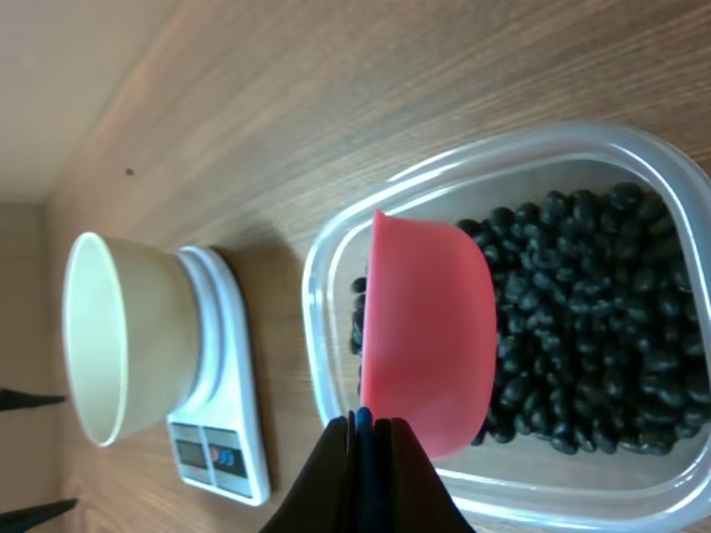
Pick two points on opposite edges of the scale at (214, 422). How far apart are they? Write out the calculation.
True size ≈ 21.5 cm
Opposite edges: (188, 246), (224, 495)
Size in the image = √((224 − 188)² + (495 − 246)²) = 252 px
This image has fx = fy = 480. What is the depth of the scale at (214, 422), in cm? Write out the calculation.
Distance from the camera = focal length × true size ÷ size in the image = 480 × 21.5 ÷ 252 = 41.0 cm
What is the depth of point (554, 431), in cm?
17.4
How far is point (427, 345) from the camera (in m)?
0.12
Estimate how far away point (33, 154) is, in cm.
78.3
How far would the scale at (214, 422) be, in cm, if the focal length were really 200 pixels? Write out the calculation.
Distance from the camera = focal length × true size ÷ size in the image = 200 × 21.5 ÷ 252 = 17.1 cm
